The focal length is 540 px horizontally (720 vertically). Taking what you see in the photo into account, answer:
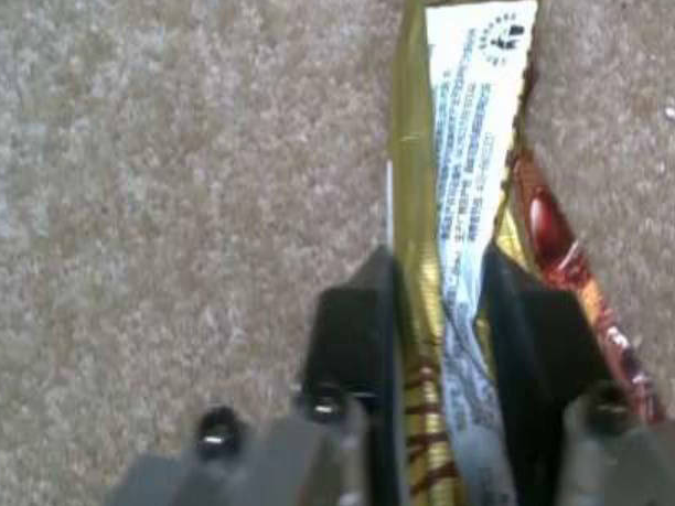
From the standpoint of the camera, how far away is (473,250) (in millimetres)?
120

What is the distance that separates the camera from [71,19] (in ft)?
0.546

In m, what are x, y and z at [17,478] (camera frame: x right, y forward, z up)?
(-0.071, 0.125, -0.038)

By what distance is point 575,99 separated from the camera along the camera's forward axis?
6.58 inches

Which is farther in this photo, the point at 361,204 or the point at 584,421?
the point at 361,204

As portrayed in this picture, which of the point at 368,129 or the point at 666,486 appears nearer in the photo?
the point at 666,486

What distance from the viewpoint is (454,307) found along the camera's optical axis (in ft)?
0.382

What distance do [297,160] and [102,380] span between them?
0.066 m

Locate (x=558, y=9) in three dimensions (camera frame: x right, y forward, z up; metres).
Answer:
(0.076, 0.179, 0.063)

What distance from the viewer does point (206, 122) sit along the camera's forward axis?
158mm

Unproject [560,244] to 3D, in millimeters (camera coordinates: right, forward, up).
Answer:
(55, 127, 2)

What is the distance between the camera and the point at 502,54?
13.1 cm

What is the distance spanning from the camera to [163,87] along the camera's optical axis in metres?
0.161

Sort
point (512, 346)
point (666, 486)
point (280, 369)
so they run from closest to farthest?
1. point (666, 486)
2. point (512, 346)
3. point (280, 369)

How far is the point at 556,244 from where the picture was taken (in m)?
0.127

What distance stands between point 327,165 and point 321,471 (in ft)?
0.298

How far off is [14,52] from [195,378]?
9.0cm

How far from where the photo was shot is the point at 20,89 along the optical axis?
6.22 inches

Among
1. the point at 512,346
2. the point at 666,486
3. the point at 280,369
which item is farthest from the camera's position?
the point at 280,369

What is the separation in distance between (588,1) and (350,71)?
0.088 meters

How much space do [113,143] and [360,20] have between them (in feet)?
0.257

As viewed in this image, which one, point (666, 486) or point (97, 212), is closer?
point (666, 486)

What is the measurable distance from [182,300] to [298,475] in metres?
0.080
